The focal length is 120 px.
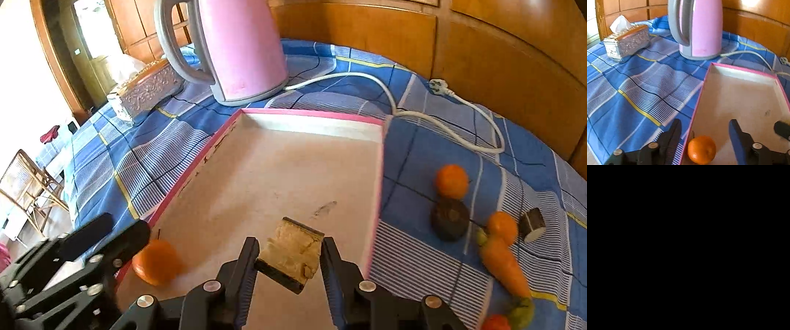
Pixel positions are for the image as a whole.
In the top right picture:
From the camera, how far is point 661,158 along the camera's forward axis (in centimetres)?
6.9

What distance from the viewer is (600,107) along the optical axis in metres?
0.234

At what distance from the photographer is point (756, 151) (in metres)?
0.061

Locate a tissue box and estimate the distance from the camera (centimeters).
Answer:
(627, 42), 38.4 centimeters

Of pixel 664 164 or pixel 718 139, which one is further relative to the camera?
pixel 718 139

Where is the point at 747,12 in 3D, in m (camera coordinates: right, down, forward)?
(0.226, -0.286, 0.392)

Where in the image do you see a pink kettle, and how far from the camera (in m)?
(699, 19), 0.296 m

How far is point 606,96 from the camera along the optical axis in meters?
0.261

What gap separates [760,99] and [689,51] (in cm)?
23.8

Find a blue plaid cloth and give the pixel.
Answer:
(629, 90)

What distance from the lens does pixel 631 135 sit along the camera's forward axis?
0.178 meters

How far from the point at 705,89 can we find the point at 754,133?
128 mm

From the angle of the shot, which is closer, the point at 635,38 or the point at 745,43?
the point at 635,38

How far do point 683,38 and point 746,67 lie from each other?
19.0 cm

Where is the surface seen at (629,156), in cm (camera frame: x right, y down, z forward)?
(-4.5, 5.2, 7.0)

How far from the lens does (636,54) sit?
0.437m

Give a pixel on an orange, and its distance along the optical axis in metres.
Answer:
(702, 149), 0.131 metres

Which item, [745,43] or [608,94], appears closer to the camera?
[608,94]

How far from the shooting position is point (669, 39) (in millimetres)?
519

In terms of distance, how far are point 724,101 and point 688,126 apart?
3.51 inches

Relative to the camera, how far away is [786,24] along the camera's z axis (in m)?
0.328
